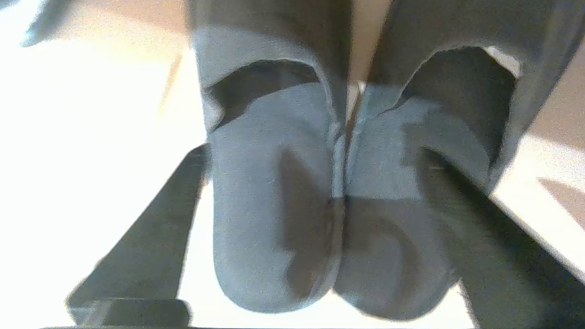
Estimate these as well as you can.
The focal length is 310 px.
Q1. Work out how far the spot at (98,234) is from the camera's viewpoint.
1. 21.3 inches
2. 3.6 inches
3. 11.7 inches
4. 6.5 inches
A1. 3

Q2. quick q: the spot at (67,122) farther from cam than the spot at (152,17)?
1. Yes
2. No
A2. 1

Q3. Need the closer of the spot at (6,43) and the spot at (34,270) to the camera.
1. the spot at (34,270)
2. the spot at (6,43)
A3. 2

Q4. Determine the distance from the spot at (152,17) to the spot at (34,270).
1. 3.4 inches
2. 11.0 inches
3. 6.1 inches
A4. 2

